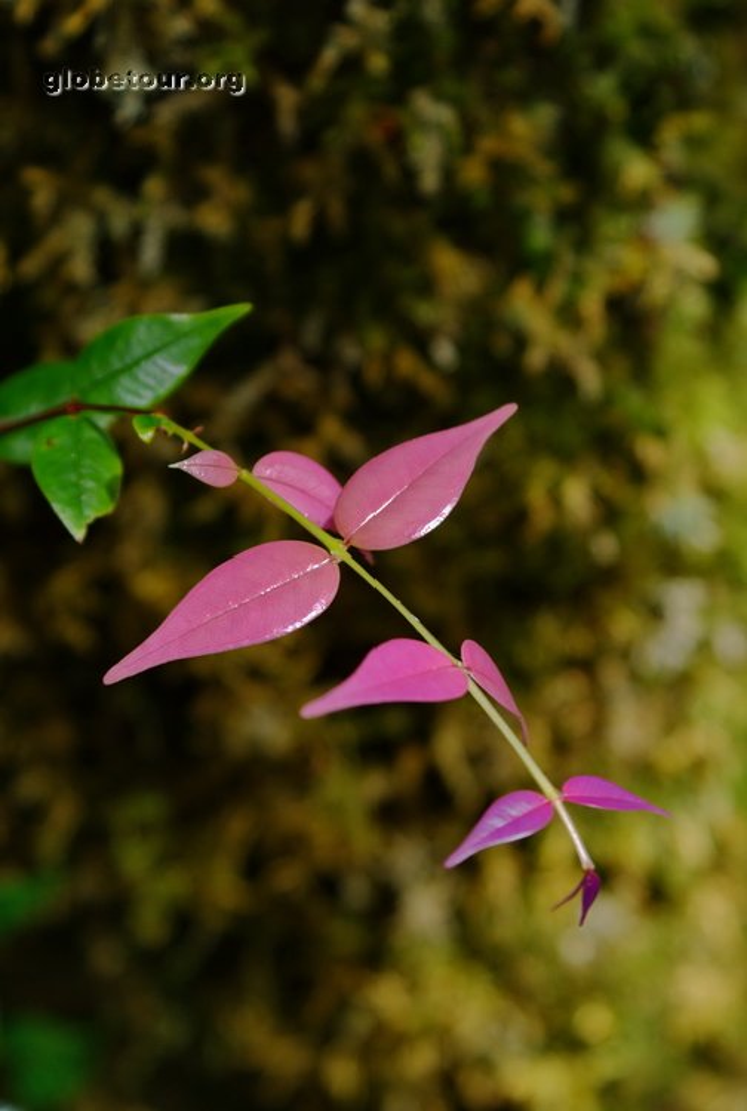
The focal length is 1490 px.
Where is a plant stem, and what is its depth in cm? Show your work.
Location: (412, 618)
Edge pixels: (159, 414), (590, 867)
Apparent span = √((590 - 159)² + (867 - 414)²) = 625 px
Actual span ≈ 10.2 cm
Depth = focal length × actual span / apparent span = 1490 × 10.2 / 625 = 24.3 cm
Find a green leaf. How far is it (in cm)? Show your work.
Location: (148, 356)
Edge pixels: (76, 390), (249, 307)
Apparent span = √((249 - 76)² + (390 - 307)²) = 192 px
Actual span ≈ 3.7 cm
Depth = focal length × actual span / apparent span = 1490 × 3.7 / 192 = 28.7 cm
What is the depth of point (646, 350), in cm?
39.9
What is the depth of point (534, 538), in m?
0.408
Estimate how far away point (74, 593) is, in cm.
40.9
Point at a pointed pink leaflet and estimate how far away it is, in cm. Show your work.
Location: (240, 606)
Edge pixels: (104, 677), (332, 562)
Apparent span = √((332 - 104)² + (677 - 562)²) = 255 px
Actual span ≈ 4.0 cm
Depth = focal length × actual span / apparent span = 1490 × 4.0 / 255 = 23.4 cm
